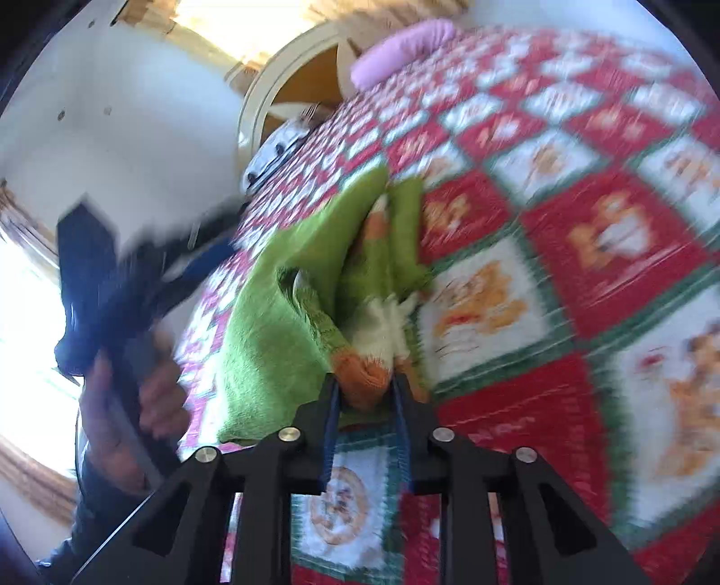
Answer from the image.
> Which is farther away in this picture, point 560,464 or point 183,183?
point 183,183
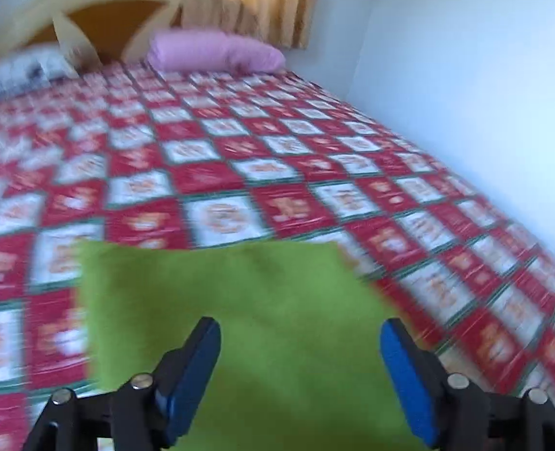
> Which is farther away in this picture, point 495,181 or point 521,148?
point 495,181
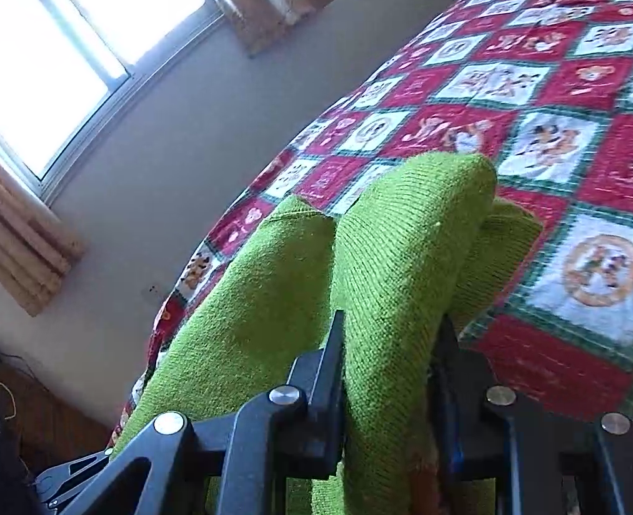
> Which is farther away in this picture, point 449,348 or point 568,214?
point 568,214
